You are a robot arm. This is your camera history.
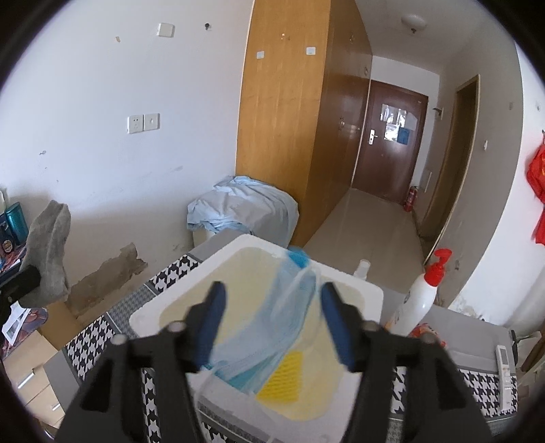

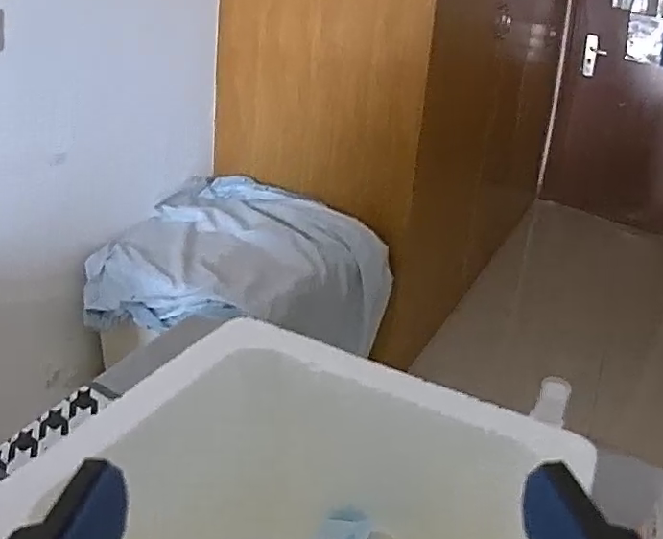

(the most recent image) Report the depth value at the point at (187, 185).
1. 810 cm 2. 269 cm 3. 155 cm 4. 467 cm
3.
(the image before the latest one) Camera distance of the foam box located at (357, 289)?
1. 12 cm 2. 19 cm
2.
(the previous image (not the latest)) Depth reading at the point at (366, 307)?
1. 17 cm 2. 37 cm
1.
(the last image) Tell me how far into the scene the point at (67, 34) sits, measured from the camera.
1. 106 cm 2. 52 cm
1.
